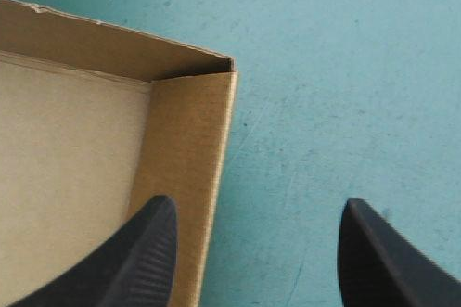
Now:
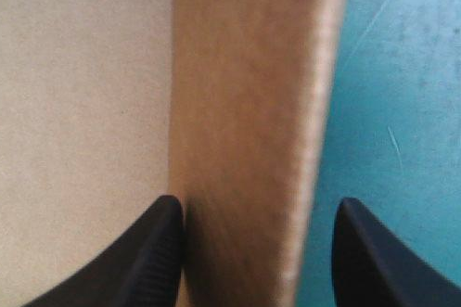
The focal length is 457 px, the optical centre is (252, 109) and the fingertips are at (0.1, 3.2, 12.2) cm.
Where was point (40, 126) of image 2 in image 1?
[51, 192]
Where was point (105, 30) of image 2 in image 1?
[104, 138]
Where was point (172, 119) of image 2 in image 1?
[134, 188]
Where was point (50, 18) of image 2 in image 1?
[73, 130]
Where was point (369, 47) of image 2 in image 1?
[242, 155]
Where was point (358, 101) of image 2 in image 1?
[237, 182]
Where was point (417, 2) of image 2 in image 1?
[263, 135]
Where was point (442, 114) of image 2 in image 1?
[277, 191]
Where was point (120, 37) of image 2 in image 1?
[112, 142]
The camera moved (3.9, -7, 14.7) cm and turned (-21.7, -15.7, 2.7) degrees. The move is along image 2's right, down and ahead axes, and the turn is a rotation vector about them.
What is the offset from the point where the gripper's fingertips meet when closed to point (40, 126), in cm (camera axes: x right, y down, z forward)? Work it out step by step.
In image 1: (51, 192)
Lens distortion: small
Corrected for the turn = (51, 192) rotated by (21.7, 15.7, -2.7) degrees = (188, 22)
Shift in x = 188 - 40 = 148 px
Pixels from centre = 188 - 252 = -64 px
Depth = (focal length * move right - pixels from centre * move ahead) / shift = (457 * 3.9 - (-64) * 14.7) / 148 = (1782.3 - (-940.8)) / 148 = 2723.1 / 148 = 18.4 cm
Right of the camera = (x - centre x) * depth / focal length = (40 - 252) * 18.4 / 457 = -8.5 cm
Down from the camera = (y - centre y) * depth / focal length = (126 - 109) * 18.4 / 457 = 0.7 cm
Offset = (right, down, depth) - fingertips = (-8.5, 0.7, 18.4) - (0.1, 3.2, 12.2) = (-8.6, -2.5, 6.2) cm
Is that point where the fingertips would close? no
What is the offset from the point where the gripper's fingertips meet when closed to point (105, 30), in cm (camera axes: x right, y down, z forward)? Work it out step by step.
In image 1: (104, 138)
Lens distortion: small
Corrected for the turn = (104, 138) rotated by (21.7, 15.7, -2.7) degrees = (229, -34)
Shift in x = 229 - 105 = 124 px
Pixels from centre = 229 - 252 = -23 px
Depth = (focal length * move right - pixels from centre * move ahead) / shift = (457 * 3.9 - (-23) * 14.7) / 124 = (1782.3 - (-338.1)) / 124 = 2120.4 / 124 = 17.1 cm
Right of the camera = (x - centre x) * depth / focal length = (105 - 252) * 17.1 / 457 = -5.5 cm
Down from the camera = (y - centre y) * depth / focal length = (30 - 109) * 17.1 / 457 = -3.0 cm
Offset = (right, down, depth) - fingertips = (-5.5, -3.0, 17.1) - (0.1, 3.2, 12.2) = (-5.6, -6.2, 4.9) cm
Is that point where the fingertips would close? no
